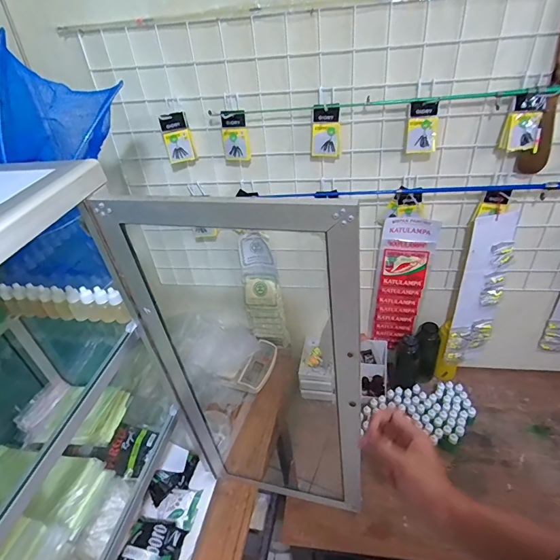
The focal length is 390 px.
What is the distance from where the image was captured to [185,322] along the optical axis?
108.6cm

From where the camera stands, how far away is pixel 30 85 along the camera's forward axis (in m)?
0.518

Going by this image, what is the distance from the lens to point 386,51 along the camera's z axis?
0.670 metres

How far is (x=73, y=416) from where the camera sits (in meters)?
0.468

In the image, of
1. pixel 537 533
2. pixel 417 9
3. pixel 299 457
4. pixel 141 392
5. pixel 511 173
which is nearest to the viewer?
pixel 537 533

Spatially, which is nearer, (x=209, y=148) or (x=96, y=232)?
(x=96, y=232)

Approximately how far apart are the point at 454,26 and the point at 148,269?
32.70 inches

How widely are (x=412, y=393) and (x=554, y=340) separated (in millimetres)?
369

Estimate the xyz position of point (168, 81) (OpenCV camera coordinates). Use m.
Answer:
(-0.211, -0.375, 0.737)

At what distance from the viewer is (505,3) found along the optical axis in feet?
1.949

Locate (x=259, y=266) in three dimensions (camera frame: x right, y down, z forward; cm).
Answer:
(-4.9, -3.3, 96.1)

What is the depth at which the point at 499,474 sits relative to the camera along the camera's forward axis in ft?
2.804

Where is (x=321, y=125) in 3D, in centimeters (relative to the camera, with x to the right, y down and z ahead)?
(7.9, -29.0, 73.5)

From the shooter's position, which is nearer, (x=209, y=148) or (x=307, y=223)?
(x=307, y=223)

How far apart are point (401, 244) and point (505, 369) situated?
500 millimetres

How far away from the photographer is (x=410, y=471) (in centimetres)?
43.4

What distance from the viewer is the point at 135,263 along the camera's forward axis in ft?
1.523

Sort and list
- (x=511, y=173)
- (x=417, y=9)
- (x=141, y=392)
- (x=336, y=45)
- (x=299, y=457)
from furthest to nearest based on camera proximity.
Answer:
(x=299, y=457) > (x=141, y=392) > (x=511, y=173) > (x=336, y=45) > (x=417, y=9)

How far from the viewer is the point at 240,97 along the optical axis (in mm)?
741

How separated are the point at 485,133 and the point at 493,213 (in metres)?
0.157

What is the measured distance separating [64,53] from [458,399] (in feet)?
3.718

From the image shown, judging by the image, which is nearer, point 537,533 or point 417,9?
point 537,533

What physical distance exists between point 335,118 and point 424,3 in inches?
8.46
